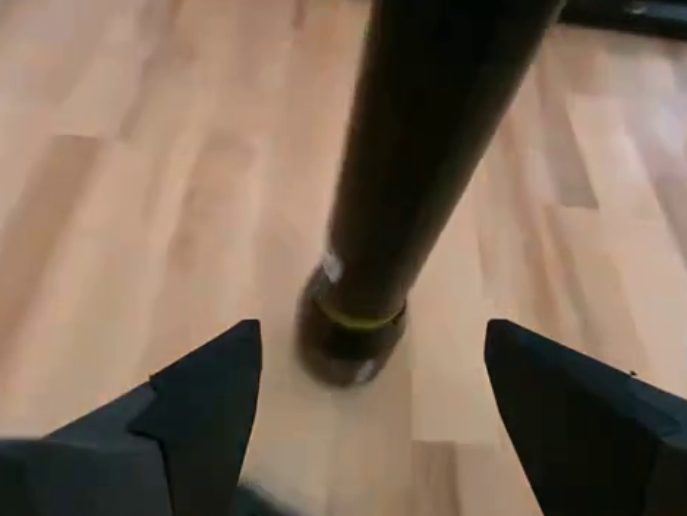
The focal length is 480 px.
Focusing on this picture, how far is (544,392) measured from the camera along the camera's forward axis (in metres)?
0.083

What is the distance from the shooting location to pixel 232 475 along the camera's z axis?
0.085 metres

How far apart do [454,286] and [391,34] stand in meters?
0.184

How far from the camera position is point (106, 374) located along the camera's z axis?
210mm

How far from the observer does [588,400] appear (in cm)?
7.2

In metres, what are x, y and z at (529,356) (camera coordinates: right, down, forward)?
(0.034, 0.018, 0.088)

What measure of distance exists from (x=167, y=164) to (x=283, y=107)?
9.0cm

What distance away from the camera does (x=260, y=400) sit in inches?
8.47

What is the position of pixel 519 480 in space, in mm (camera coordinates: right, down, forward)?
(79, 100, 214)

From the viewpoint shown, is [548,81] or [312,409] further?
[548,81]

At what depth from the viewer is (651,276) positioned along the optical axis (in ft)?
0.950

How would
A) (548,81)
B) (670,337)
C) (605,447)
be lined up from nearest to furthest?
(605,447), (670,337), (548,81)

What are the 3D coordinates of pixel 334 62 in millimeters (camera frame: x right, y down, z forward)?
(-7, -148, 360)

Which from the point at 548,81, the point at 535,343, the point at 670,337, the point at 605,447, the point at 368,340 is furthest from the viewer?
the point at 548,81

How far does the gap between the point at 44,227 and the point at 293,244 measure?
0.131 m

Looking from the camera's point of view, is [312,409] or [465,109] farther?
[312,409]

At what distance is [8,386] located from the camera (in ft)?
0.660

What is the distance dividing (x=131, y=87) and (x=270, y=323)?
195 millimetres

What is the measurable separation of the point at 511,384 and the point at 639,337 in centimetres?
21.6

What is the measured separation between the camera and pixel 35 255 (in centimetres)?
23.6

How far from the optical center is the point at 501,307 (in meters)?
0.264

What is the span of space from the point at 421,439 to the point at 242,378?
15.2 centimetres

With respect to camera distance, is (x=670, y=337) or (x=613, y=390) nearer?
(x=613, y=390)
